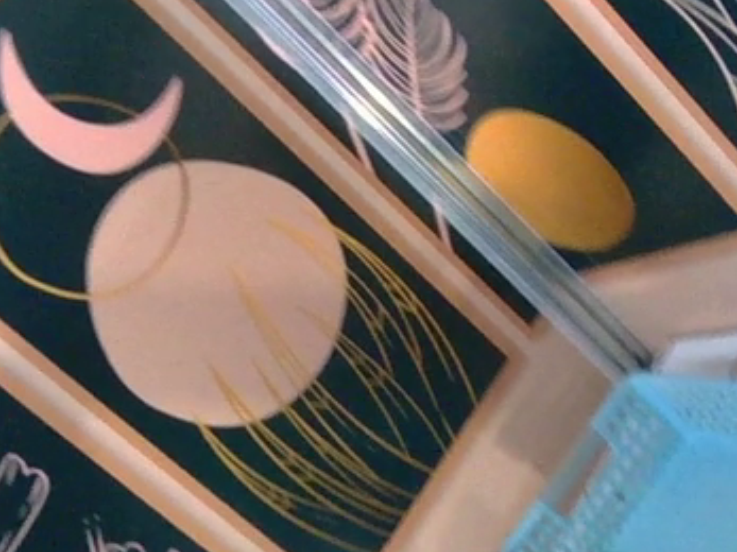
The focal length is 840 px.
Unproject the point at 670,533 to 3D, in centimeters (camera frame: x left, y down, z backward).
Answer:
(-24.9, 21.4, -70.4)

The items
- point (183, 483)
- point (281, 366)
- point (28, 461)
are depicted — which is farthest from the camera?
point (281, 366)

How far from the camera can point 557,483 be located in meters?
0.737

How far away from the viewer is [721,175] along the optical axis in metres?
0.707

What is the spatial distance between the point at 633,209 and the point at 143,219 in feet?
1.480

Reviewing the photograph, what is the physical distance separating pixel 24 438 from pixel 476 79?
509 millimetres

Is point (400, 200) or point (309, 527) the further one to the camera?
point (400, 200)

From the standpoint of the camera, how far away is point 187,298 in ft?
2.519

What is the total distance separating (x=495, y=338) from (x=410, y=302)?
0.107m

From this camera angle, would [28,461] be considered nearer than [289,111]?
Yes

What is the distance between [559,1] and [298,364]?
1.279 feet

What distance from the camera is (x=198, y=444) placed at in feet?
2.461

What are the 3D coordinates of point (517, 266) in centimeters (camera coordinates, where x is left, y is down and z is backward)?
(-15.8, -0.9, -91.9)

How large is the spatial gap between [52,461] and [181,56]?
15.57 inches

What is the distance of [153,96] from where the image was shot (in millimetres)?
783

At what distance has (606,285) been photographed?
910 mm

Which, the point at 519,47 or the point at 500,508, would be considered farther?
the point at 500,508

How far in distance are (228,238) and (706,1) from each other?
0.439 metres

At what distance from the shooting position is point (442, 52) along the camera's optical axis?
0.780 metres

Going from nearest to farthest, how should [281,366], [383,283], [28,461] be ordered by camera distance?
[28,461] < [281,366] < [383,283]

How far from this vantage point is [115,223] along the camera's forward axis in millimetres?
749

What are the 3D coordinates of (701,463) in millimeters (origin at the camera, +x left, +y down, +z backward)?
(-286, 162, -737)

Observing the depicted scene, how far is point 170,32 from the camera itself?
0.800m
